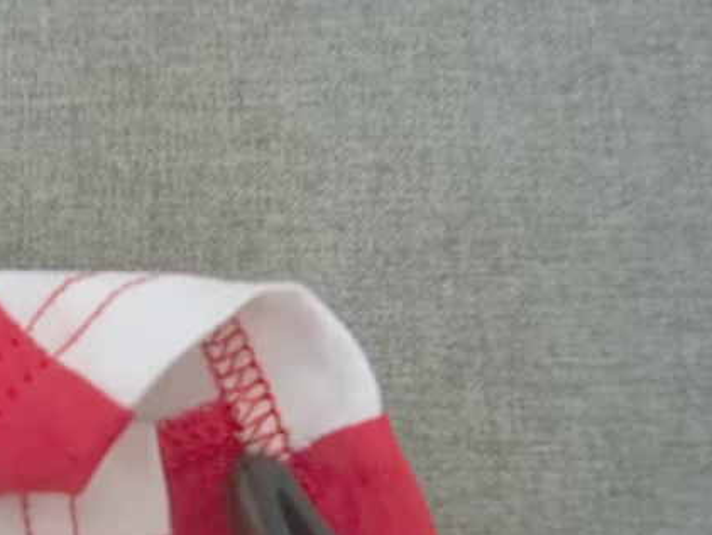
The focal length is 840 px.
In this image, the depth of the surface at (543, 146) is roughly 0.13 metres.
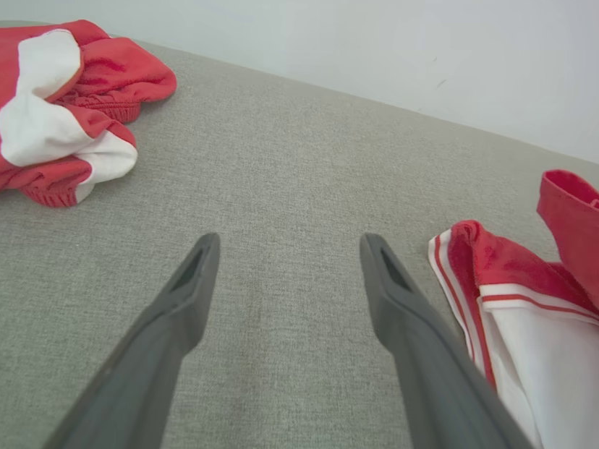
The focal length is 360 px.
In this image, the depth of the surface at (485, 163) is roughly 0.38 metres.
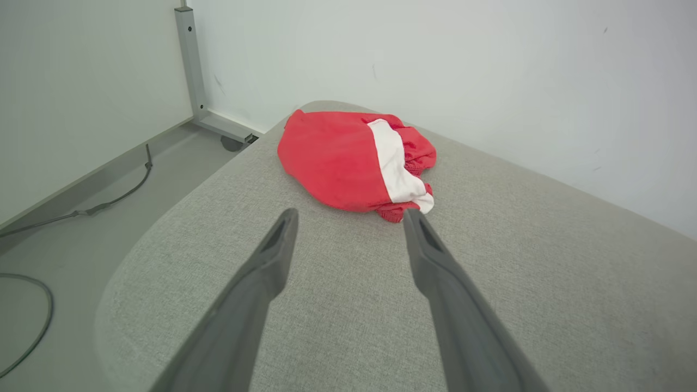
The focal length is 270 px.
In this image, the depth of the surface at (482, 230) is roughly 0.31 metres.
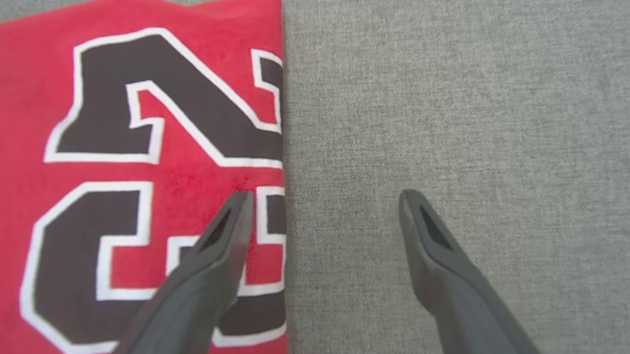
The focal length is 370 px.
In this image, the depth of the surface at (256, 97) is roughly 0.11 metres.
